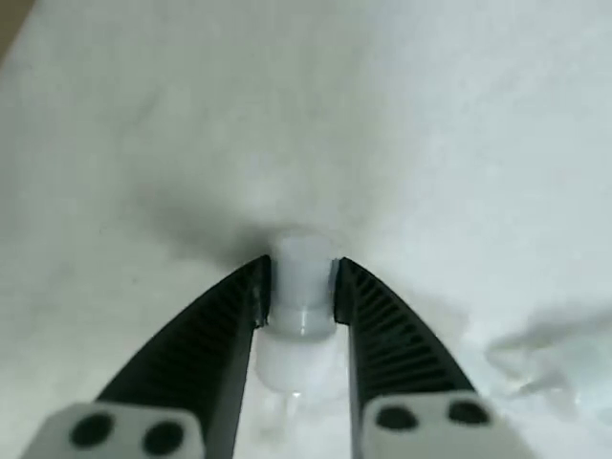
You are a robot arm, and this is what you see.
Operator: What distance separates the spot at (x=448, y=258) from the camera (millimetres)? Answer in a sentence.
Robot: The spot at (x=448, y=258) sits 158 mm from the camera.
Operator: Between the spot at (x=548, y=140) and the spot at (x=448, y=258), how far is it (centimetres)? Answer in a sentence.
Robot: A string stretched from the spot at (x=448, y=258) to the spot at (x=548, y=140) would measure 5.3 cm.
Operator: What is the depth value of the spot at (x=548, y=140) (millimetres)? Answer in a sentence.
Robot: From the lens, the spot at (x=548, y=140) is about 150 mm away.
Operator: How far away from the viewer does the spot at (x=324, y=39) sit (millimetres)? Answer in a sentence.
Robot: Seen from the camera, the spot at (x=324, y=39) lies at a depth of 128 mm.
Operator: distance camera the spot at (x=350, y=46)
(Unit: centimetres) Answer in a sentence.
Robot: The distance between the lens and the spot at (x=350, y=46) is 12.9 cm.
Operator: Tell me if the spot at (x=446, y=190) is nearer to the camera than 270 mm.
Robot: yes
